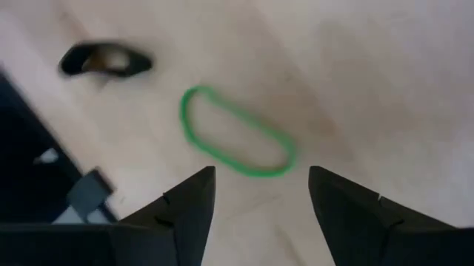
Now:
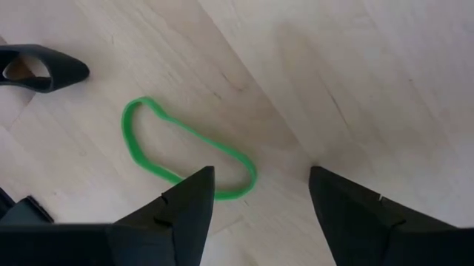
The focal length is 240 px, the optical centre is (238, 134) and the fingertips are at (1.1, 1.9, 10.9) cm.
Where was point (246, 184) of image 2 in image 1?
[284, 164]
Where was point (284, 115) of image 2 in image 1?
[323, 103]
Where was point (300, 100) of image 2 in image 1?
[339, 89]
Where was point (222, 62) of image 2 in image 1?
[270, 55]
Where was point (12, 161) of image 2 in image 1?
[85, 138]
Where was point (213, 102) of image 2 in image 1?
[261, 90]
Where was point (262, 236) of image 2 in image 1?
[296, 213]
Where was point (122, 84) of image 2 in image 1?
[183, 73]
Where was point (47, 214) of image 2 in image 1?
[110, 185]
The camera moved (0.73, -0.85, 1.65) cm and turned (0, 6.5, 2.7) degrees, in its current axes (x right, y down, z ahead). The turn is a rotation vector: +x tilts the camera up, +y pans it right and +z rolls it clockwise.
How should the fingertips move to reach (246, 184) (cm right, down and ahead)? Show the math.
Match in image 1: (284, 164)
Lens distortion: small
Without the rotation = (284, 164) rotated by (0, -6.5, -2.7) degrees = (258, 162)
Parallax in y = 162 − 184 = -22 px
Pixels from centre = 162 − 134 = 28 px
Depth = (focal length × move down − pixels from centre × move ahead) ÷ parallax = (240 × (-0.85) − 28 × 1.65) ÷ (-22) = (-204 − 46.2) ÷ (-22) = -250.2 ÷ (-22) = 11.4 cm
Right of the camera = (x − centre x) × depth ÷ focal length = (246 − 238) × 11.4 ÷ 240 = 0.4 cm
Down from the camera = (y − centre y) × depth ÷ focal length = (184 − 134) × 11.4 ÷ 240 = 2.4 cm
From the fingertips = (right, down, depth) − fingertips = (0.4, 2.4, 11.4) − (1.1, 1.9, 10.9) = (-0.7, 0.5, 0.5) cm
Between the fingers? yes
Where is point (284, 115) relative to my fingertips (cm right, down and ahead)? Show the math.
Match in image 1: (323, 103)
Lens distortion: small
Without the rotation = (323, 103) rotated by (0, -6.5, -2.7) degrees = (292, 101)
Parallax in y = 101 − 115 = -14 px
Pixels from centre = 101 − 134 = -33 px
Depth = (focal length × move down − pixels from centre × move ahead) ÷ parallax = (240 × (-0.85) − (-33) × 1.65) ÷ (-14) = (-204 − (-54.45)) ÷ (-14) = -149.55 ÷ (-14) = 10.7 cm
Right of the camera = (x − centre x) × depth ÷ focal length = (284 − 238) × 10.7 ÷ 240 = 2.1 cm
Down from the camera = (y − centre y) × depth ÷ focal length = (115 − 134) × 10.7 ÷ 240 = -0.8 cm
From the fingertips = (right, down, depth) − fingertips = (2.1, -0.8, 10.7) − (1.1, 1.9, 10.9) = (1.0, -2.7, -0.2) cm
Between the fingers? no
